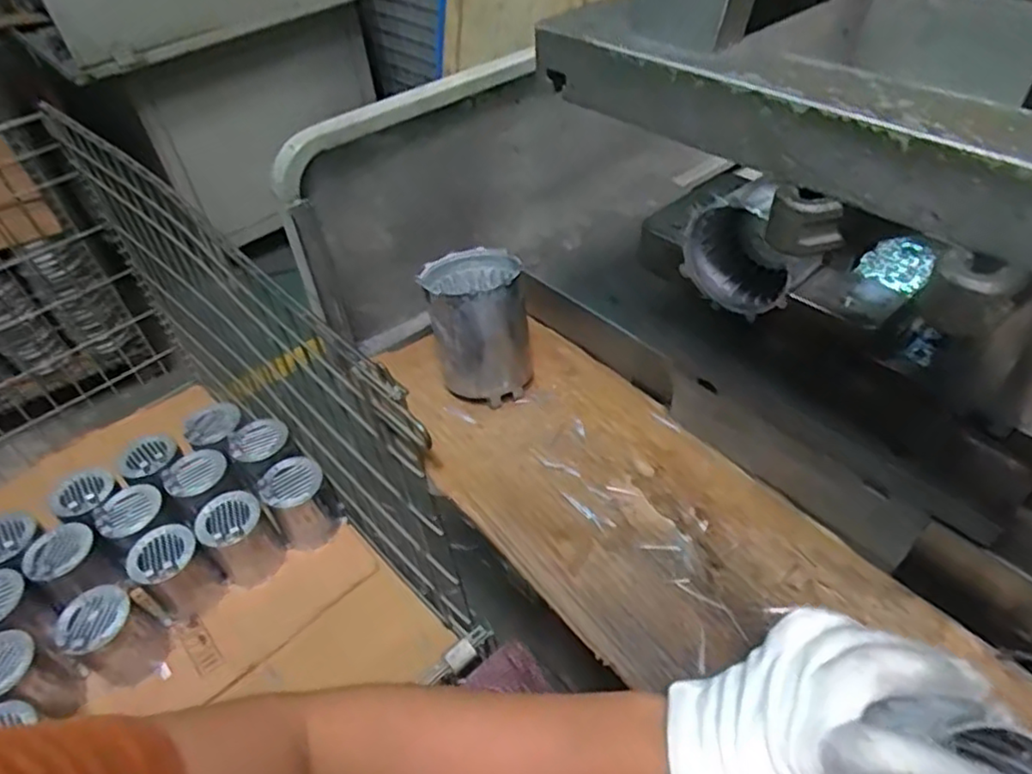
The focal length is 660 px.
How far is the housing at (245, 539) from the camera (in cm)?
95.0
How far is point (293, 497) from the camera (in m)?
0.95
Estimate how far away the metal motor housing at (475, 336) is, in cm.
62.8
